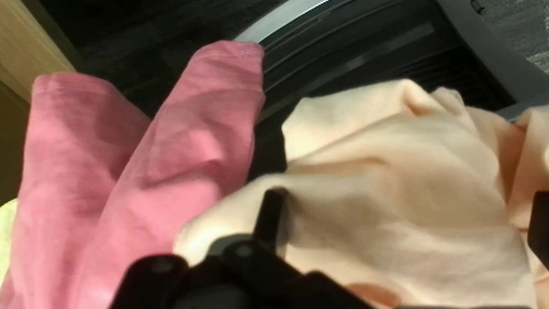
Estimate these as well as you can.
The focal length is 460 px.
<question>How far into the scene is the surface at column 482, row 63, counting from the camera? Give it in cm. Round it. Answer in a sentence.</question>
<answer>The z-distance from the camera to the surface at column 482, row 63 is 35 centimeters.</answer>
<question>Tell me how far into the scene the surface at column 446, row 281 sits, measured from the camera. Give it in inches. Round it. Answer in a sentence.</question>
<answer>Measured from the camera, the surface at column 446, row 281 is 6 inches away.</answer>
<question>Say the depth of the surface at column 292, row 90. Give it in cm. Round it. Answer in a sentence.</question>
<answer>From the lens, the surface at column 292, row 90 is about 63 centimeters away.</answer>
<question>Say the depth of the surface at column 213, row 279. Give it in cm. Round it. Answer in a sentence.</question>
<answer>The surface at column 213, row 279 has a depth from the camera of 11 centimeters.</answer>
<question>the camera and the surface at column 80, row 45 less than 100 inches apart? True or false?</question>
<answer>True.</answer>
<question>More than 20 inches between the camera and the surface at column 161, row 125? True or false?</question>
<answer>False.</answer>
